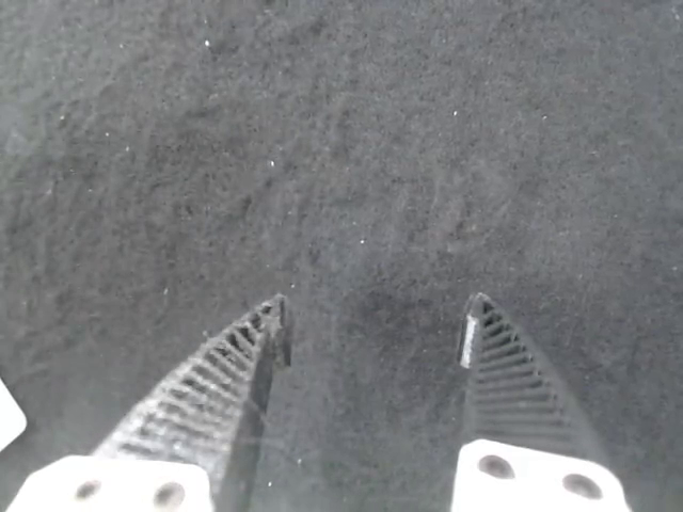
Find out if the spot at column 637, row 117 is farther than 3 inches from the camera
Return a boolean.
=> True
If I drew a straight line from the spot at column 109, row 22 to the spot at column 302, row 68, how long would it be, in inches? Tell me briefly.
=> Around 3 inches.
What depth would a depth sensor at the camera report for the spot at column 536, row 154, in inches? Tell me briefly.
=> Its depth is about 6 inches.
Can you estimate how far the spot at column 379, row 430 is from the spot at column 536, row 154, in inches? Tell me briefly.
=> Roughly 4 inches in a straight line.
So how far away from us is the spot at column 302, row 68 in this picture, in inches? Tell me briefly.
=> It's about 6 inches away.
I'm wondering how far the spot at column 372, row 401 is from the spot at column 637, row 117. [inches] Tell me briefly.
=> Best guess: 4 inches.
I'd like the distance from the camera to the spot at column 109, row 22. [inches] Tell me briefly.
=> The depth is 6 inches.
